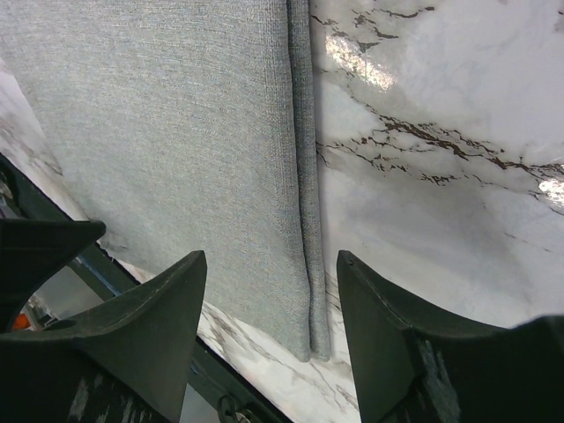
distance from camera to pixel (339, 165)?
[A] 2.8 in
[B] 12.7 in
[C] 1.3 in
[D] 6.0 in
[D] 6.0 in
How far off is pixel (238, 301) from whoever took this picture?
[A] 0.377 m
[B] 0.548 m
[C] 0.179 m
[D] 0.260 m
[D] 0.260 m
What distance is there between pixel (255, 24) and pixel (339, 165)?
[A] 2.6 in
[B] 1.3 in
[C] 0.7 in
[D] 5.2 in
[A] 2.6 in
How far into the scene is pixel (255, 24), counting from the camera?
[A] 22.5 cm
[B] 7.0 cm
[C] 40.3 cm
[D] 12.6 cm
[D] 12.6 cm
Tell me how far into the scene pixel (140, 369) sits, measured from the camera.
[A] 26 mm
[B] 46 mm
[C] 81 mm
[C] 81 mm
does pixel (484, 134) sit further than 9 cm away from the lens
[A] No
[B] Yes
[B] Yes
